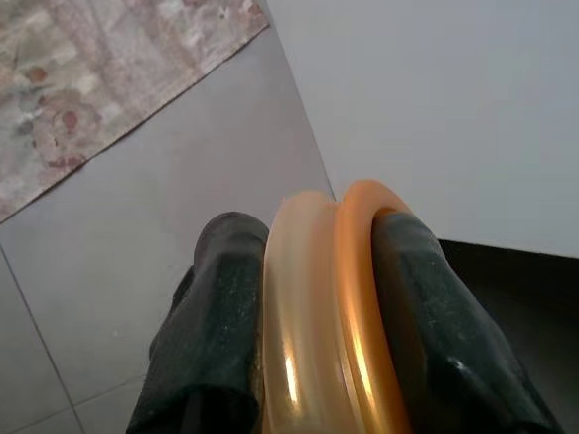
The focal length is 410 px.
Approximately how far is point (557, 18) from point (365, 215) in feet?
0.804

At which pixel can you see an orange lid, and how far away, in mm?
[333,309], 69 mm

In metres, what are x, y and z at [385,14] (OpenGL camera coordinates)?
(0.092, 0.193, -0.384)

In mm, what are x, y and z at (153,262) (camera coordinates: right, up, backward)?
(-216, -73, -643)

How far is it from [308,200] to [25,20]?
668mm

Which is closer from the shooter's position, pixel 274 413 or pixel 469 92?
pixel 274 413

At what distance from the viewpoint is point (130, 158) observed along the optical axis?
0.623 metres

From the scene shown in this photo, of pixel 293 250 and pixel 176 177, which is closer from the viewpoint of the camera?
pixel 293 250

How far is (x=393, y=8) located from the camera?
371mm

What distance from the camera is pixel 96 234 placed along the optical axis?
619mm

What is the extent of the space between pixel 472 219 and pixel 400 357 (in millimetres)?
358

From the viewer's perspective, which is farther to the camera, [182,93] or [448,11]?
[182,93]

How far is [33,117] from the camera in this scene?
583 mm

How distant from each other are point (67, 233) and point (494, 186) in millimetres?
578

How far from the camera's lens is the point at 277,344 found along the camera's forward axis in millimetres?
66

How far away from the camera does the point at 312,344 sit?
6.5 cm

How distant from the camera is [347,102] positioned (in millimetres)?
530

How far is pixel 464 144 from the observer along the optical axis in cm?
35.7
